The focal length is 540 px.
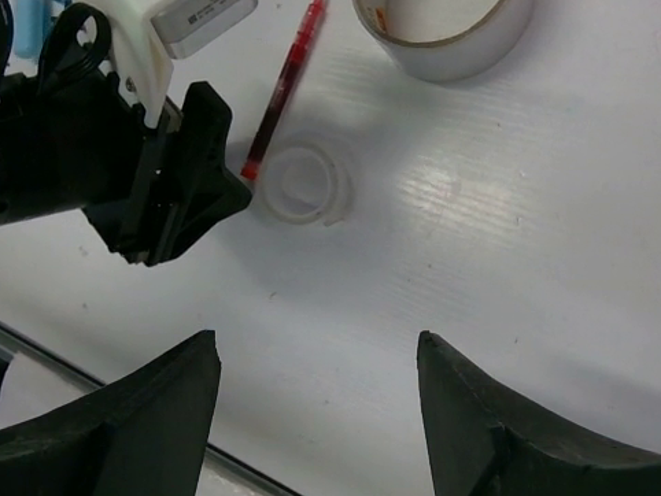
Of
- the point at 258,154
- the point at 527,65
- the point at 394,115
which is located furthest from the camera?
the point at 258,154

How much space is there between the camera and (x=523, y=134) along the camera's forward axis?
278 mm

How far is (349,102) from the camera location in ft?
1.044

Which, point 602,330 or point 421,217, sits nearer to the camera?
point 602,330

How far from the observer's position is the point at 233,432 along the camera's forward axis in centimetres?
34.1

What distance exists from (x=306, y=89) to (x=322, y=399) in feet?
0.611

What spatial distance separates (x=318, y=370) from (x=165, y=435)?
8.69 inches

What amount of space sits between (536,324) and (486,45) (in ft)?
0.457

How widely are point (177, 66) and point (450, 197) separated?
209mm

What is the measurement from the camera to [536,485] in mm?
58

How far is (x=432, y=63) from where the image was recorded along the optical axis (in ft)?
0.892

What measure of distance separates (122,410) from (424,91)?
0.838ft

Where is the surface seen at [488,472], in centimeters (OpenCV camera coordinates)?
(2.3, 3.3, 7.6)

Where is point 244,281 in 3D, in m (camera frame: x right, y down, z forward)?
(-0.054, 0.022, 0.342)

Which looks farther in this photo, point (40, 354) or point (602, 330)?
point (40, 354)

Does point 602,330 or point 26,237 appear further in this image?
point 26,237

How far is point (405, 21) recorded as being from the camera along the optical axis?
30.6 centimetres

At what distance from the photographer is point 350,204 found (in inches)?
12.38

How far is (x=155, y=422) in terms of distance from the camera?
97mm

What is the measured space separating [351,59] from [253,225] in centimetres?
11.6

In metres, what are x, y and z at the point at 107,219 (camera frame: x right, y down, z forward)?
(-0.106, -0.013, 0.257)

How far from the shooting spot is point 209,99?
0.236 meters

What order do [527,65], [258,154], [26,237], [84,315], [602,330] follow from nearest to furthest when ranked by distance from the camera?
[602,330] → [527,65] → [258,154] → [84,315] → [26,237]
